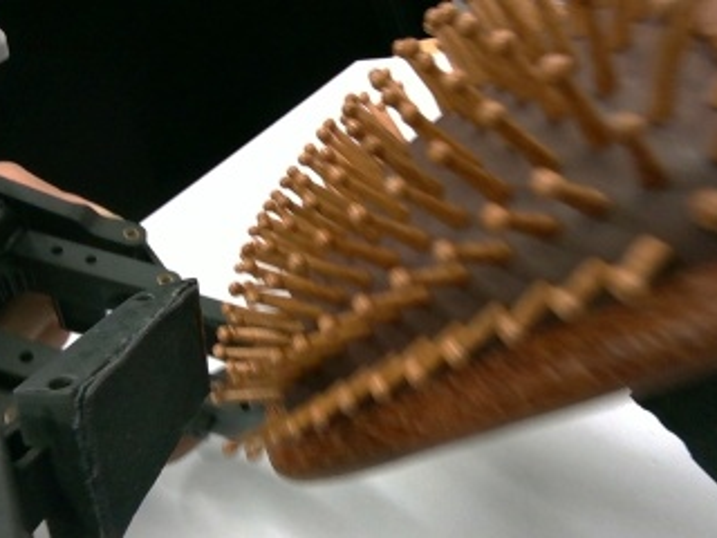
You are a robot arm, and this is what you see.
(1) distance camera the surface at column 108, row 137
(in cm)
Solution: 114.7 centimetres
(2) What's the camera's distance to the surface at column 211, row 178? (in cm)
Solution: 49.6 centimetres
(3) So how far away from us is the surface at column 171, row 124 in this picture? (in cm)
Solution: 123.8 centimetres
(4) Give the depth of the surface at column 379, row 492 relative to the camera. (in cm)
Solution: 17.4 centimetres
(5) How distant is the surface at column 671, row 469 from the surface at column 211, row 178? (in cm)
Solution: 45.5 centimetres
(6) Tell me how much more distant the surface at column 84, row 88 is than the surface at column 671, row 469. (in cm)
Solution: 94.7 centimetres
